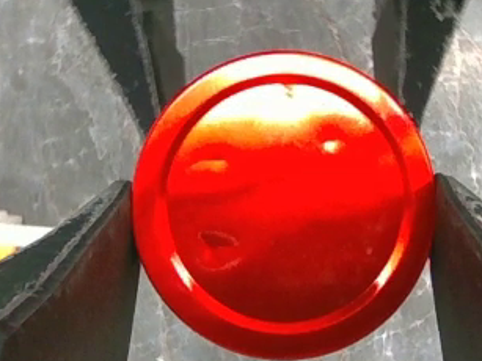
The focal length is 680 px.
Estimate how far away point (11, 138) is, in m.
0.41
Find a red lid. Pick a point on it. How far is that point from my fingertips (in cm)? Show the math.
Where the fingertips would meet: pixel (285, 192), depth: about 14.9 cm
Red lid: pixel (281, 192), depth: about 13.5 cm
Forward = object depth - fingertip depth = 13.5 - 14.9 = -1.4 cm
Right of the fingertips: about -0.1 cm
Down from the fingertips: about -0.2 cm
Straight-line distance = sqrt(forward^2 + right^2 + down^2) = sqrt((-1.4)^2 + (-0.1)^2 + (-0.2)^2) = 1.4 cm
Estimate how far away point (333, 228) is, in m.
0.14
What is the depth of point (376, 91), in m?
0.14
